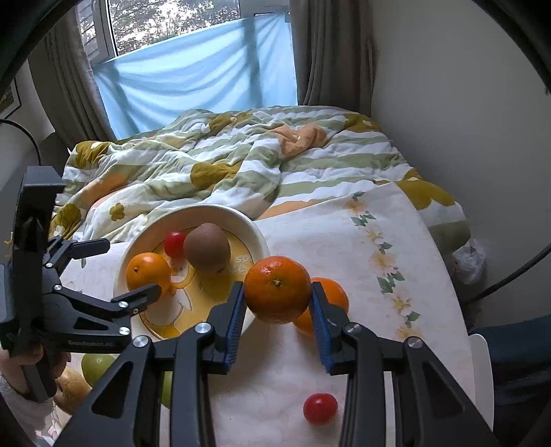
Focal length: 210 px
The blue sheet seen at column 196, row 79 to the spot at pixel column 160, row 98, how far in centimeters? Use a full sentence.
Answer:
The real-world distance between the blue sheet seen at column 196, row 79 and the spot at pixel column 160, row 98 is approximately 27.4 centimeters.
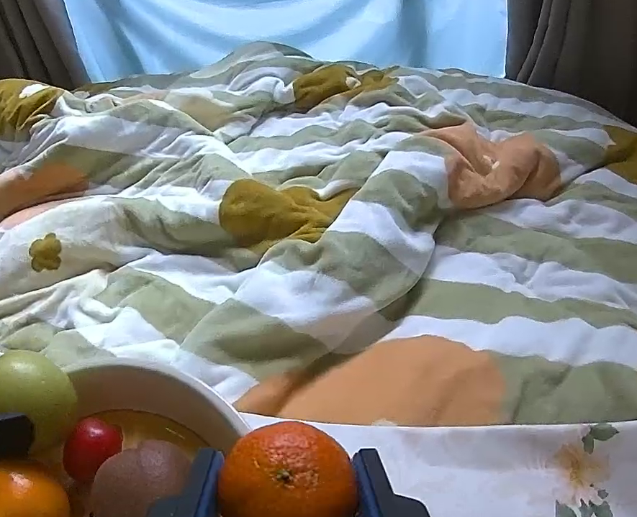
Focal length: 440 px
The tangerine seen at column 287, row 490 to the white floral cloth seen at column 535, row 508, how far in centimeters? Use a full sentence.
Answer:
The real-world distance between the tangerine seen at column 287, row 490 and the white floral cloth seen at column 535, row 508 is approximately 15.9 centimeters.
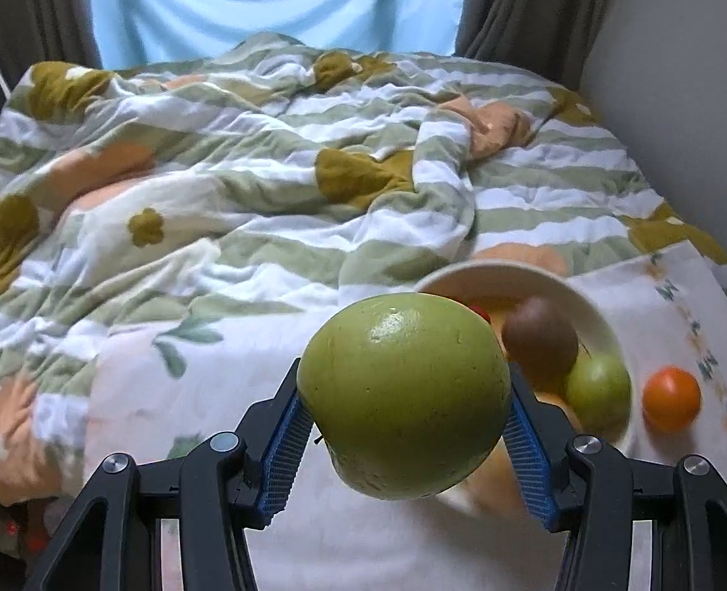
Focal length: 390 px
The large green apple seen at column 404, row 382 to the cream bowl seen at column 579, row 316, how far in centimeters? Use a full sentence.
Answer:
The real-world distance between the large green apple seen at column 404, row 382 and the cream bowl seen at column 579, row 316 is approximately 27.0 centimeters.
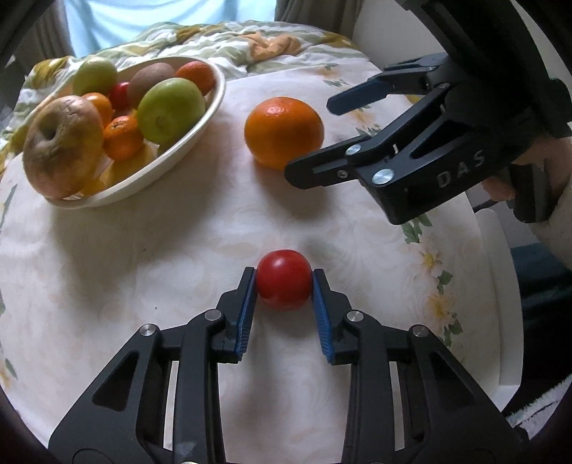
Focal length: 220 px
The spot at pixel column 412, row 333 to the small red fruit seen at column 283, row 284, how far in centimeters? Use a full sentence.
Answer:
The real-world distance between the spot at pixel column 412, row 333 and the small red fruit seen at column 283, row 284 is approximately 6.3 centimeters.
